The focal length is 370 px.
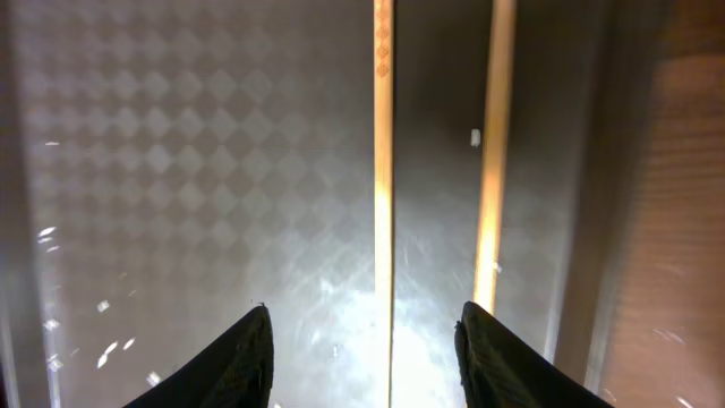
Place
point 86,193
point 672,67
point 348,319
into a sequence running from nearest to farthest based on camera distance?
1. point 672,67
2. point 348,319
3. point 86,193

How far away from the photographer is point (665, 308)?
0.15 meters

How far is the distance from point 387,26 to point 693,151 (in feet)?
0.41

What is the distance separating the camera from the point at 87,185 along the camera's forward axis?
0.19 metres

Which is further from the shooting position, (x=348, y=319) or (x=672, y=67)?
(x=348, y=319)

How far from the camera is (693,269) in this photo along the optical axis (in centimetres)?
14.1

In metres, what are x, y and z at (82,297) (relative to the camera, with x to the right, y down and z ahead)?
(-0.155, 0.053, 0.203)

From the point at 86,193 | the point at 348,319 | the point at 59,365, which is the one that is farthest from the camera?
the point at 59,365

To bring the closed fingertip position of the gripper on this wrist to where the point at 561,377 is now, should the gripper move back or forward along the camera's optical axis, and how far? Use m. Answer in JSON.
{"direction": "back", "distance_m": 0.035}

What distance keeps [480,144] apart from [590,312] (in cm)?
8.1

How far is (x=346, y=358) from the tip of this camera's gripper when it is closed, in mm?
90

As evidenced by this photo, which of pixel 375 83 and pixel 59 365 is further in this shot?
pixel 59 365

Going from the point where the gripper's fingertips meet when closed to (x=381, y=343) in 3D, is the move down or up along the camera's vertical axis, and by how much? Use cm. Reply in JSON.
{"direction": "down", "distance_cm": 3.0}

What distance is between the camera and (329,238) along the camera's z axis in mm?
168

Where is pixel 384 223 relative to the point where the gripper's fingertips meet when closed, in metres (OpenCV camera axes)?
(0.011, -0.025, 0.064)

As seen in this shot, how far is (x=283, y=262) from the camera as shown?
174 mm

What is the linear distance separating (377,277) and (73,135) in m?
0.17

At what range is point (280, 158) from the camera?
16.7cm

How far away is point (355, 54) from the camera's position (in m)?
0.15

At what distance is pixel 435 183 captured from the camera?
15.4 centimetres

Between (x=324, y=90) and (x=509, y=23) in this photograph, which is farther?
(x=324, y=90)

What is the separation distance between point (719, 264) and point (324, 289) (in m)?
0.16

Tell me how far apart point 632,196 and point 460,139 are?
6.9 cm

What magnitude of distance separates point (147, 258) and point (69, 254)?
51 mm

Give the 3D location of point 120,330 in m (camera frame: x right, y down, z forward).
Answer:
(-0.132, 0.071, 0.201)

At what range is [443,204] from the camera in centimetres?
15.4

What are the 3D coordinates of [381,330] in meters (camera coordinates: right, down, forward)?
(0.010, 0.058, 0.167)
